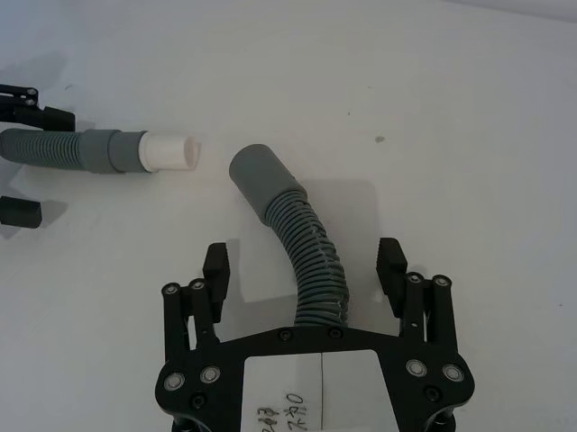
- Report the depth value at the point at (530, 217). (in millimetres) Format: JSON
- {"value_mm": 161}
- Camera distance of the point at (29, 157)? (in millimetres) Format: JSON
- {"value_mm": 209}
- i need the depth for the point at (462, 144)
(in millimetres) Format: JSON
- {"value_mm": 185}
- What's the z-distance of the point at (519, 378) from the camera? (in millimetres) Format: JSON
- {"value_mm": 132}
